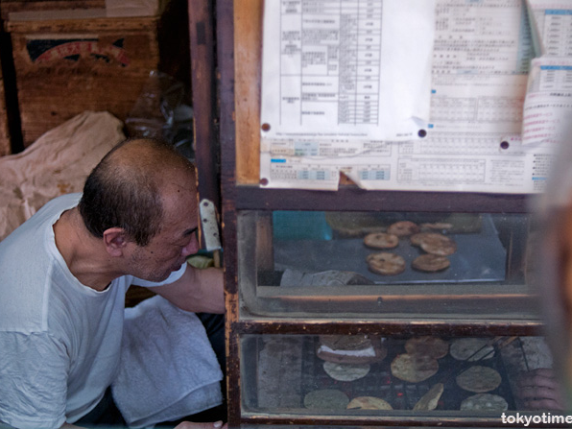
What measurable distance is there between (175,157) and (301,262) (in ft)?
1.65

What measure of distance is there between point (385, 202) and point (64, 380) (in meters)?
1.02

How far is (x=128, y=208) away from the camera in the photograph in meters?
1.49

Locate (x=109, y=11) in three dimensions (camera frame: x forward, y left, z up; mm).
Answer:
(2704, 816, 938)

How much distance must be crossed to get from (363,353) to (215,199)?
46cm

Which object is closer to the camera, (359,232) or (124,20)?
(359,232)

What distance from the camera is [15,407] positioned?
4.85 ft

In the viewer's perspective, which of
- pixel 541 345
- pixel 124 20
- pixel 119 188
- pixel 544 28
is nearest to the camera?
pixel 544 28

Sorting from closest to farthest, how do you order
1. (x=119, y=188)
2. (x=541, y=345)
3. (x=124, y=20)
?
(x=541, y=345)
(x=119, y=188)
(x=124, y=20)

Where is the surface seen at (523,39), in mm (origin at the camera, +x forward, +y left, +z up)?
(980, -394, 290)

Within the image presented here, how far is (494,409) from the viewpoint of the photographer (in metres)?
1.22

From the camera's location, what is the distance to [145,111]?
284 centimetres

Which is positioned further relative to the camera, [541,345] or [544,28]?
[541,345]

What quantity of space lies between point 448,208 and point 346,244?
29 centimetres

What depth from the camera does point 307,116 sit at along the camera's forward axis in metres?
1.01

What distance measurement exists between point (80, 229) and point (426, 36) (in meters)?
1.10

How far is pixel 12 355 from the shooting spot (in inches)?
58.2

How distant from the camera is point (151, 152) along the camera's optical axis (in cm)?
151

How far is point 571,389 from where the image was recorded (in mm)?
388

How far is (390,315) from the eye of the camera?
1.14 metres

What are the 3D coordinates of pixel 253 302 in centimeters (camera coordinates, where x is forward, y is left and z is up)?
(113, 6, -17)

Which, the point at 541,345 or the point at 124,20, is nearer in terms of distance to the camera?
the point at 541,345

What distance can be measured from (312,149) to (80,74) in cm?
214
